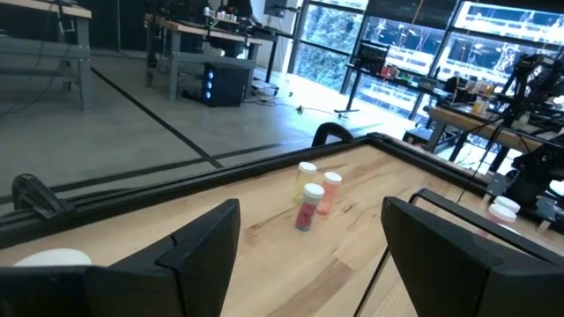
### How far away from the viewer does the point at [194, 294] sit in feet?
0.2 ft.

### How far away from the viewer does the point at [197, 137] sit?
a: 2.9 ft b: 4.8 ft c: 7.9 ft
c

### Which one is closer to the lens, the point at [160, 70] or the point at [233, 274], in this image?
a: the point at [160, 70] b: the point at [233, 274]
b

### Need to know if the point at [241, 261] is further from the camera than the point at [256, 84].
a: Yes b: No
b

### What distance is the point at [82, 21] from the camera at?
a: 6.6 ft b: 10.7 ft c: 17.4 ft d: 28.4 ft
a

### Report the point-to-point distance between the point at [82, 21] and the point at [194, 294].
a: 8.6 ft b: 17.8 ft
a

